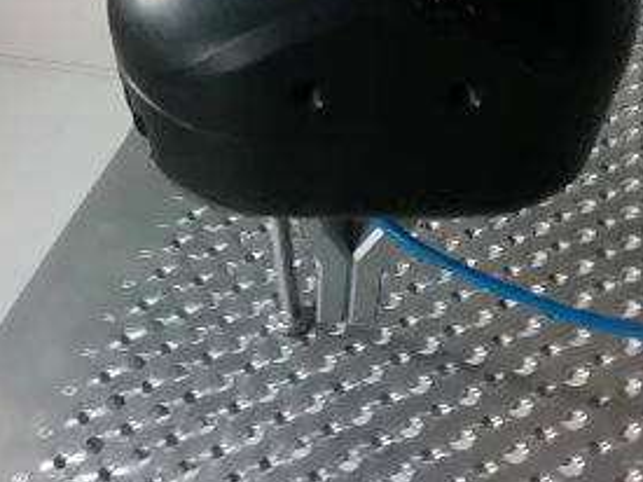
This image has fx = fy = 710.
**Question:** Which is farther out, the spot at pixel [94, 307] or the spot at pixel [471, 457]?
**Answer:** the spot at pixel [94, 307]

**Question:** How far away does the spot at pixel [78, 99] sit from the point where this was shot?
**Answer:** 61.2 inches

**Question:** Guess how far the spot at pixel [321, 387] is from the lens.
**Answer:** 11.7 inches

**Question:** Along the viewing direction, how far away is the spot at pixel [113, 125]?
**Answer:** 58.8 inches

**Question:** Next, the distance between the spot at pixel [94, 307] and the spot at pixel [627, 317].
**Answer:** 9.4 inches

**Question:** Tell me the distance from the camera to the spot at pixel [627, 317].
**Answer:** 12.3 inches

